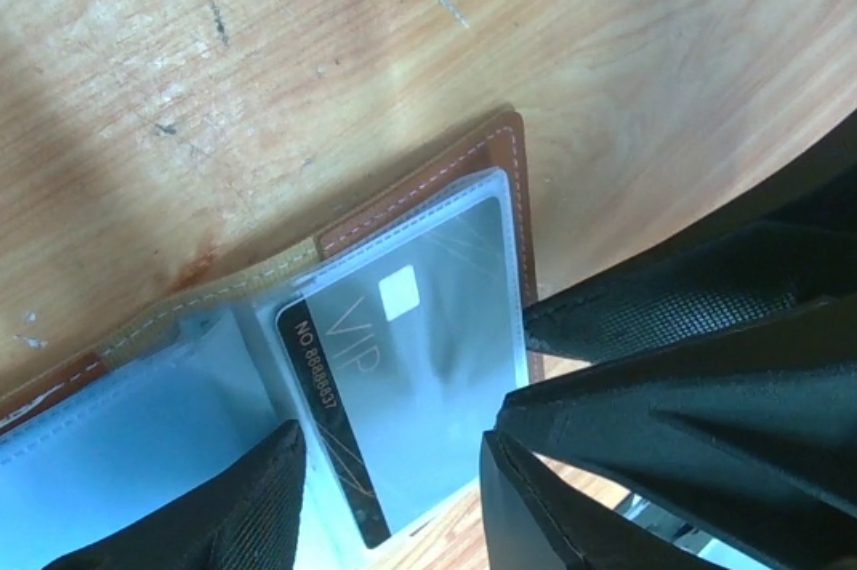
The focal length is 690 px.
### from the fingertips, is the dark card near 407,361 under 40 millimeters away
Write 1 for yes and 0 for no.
1

